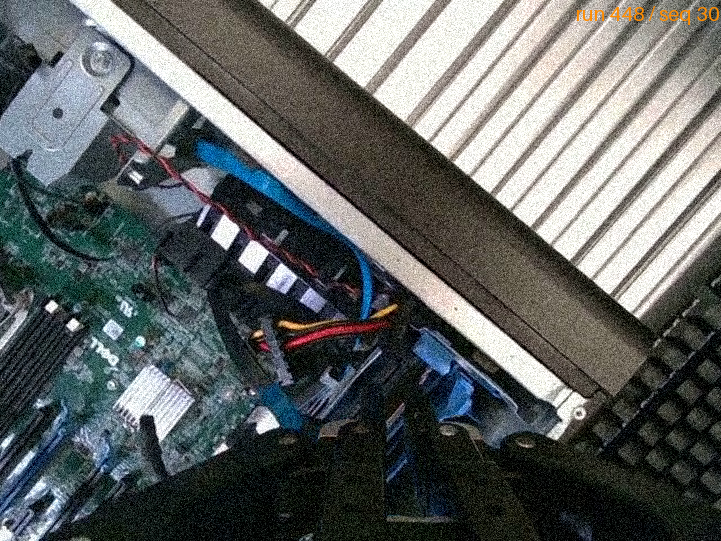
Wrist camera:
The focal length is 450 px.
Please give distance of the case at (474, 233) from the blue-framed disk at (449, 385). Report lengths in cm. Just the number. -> 8.3
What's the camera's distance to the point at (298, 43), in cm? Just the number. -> 17.2
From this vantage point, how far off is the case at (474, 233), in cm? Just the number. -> 16.5
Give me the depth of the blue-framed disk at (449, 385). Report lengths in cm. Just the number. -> 21.2
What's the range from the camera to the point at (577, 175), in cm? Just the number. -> 33.6
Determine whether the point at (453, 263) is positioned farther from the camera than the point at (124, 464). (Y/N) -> N
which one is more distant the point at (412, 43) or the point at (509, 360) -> point at (412, 43)
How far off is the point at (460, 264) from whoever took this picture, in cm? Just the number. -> 16.5
